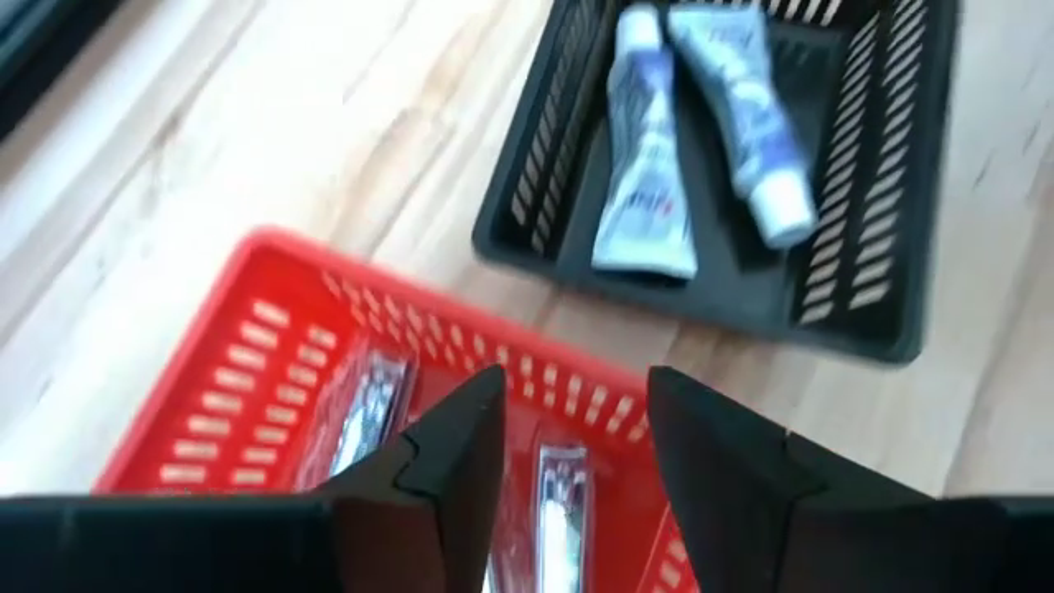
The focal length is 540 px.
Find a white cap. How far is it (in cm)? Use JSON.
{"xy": [781, 196], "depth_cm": 16.9}
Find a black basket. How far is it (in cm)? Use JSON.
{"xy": [832, 295], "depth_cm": 15.9}
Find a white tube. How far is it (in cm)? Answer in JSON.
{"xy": [715, 32], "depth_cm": 19.6}
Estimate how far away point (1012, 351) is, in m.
0.172
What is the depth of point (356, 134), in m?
0.216
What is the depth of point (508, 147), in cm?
14.7
